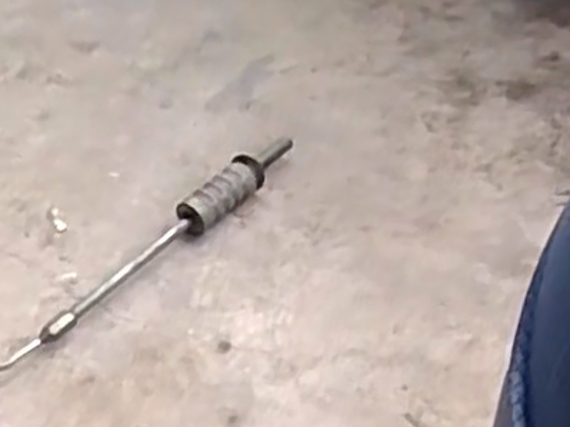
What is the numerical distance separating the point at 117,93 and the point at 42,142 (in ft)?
0.47

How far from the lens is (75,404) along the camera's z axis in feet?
3.15

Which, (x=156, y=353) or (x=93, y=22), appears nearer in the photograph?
(x=156, y=353)

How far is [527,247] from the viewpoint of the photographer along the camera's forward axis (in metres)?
1.11

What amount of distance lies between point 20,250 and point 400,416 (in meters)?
0.52

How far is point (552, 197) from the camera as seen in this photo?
1184mm

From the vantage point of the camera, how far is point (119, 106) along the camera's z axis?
4.507 ft

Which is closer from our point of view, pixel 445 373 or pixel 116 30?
pixel 445 373

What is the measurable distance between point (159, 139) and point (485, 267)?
50.8 cm

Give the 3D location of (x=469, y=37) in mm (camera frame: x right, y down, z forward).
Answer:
(319, -304, 1530)

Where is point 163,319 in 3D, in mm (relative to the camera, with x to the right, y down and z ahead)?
(-136, 121, 1053)

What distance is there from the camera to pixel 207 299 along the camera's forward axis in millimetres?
1073

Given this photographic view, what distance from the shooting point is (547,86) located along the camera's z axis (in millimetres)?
1402

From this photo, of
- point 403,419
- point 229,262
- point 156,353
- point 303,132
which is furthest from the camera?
point 303,132

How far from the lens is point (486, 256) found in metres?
1.09

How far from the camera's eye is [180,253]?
112.6cm

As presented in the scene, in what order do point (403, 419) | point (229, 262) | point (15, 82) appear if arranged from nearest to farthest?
1. point (403, 419)
2. point (229, 262)
3. point (15, 82)

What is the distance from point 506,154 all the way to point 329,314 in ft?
1.32

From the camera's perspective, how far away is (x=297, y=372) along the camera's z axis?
0.98 metres

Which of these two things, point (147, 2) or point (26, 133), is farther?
point (147, 2)

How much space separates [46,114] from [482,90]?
65.6cm

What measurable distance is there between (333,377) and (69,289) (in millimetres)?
344

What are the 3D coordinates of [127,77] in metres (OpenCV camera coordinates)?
(-0.238, -0.209, 1.419)
